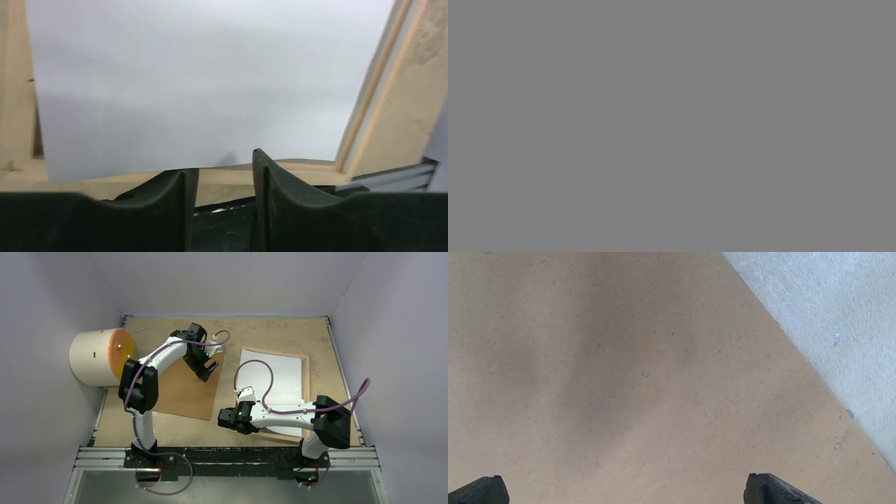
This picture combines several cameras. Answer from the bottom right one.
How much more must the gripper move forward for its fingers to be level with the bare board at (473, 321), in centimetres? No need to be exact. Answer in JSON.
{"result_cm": 6}
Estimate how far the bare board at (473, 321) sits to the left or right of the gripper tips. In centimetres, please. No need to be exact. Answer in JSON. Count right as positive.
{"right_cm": -6}
